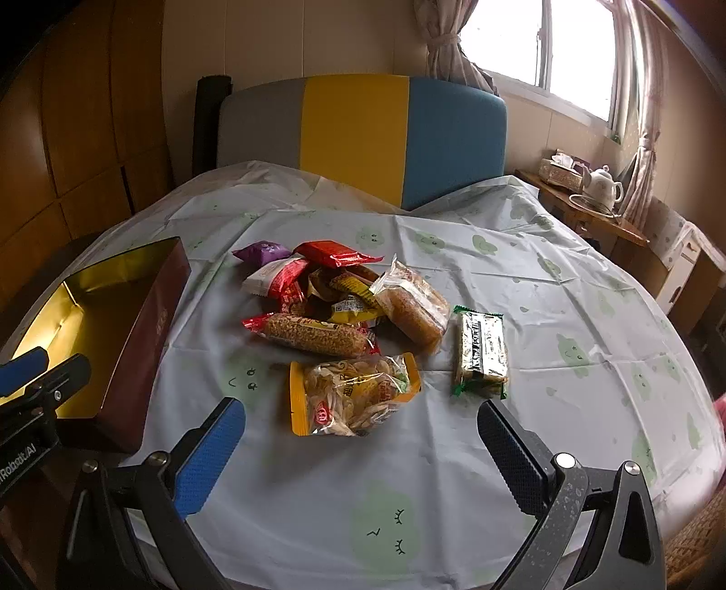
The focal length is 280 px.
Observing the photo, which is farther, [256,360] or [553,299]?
[553,299]

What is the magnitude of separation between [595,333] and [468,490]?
0.29m

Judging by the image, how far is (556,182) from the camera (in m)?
0.84

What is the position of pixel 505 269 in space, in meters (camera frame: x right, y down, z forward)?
(0.218, -0.072, 0.376)

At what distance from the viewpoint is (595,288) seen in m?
0.36

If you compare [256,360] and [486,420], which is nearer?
[486,420]

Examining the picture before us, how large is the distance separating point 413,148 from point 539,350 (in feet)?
2.75

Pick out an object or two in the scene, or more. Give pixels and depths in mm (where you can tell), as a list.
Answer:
- green-edged bar (481, 349): 236 mm
- teapot (604, 182)

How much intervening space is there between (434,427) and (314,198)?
2.719 ft

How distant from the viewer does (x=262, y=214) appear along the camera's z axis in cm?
46.9

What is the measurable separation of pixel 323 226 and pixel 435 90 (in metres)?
0.76

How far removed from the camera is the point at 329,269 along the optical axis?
0.989 ft

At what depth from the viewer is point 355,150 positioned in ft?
2.78

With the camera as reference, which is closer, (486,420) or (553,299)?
(486,420)

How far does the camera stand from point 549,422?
19.4 cm

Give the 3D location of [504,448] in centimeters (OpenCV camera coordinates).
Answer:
(5.0, 4.5, 7.9)

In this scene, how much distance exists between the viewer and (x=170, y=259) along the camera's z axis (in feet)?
0.88

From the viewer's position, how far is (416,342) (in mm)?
255
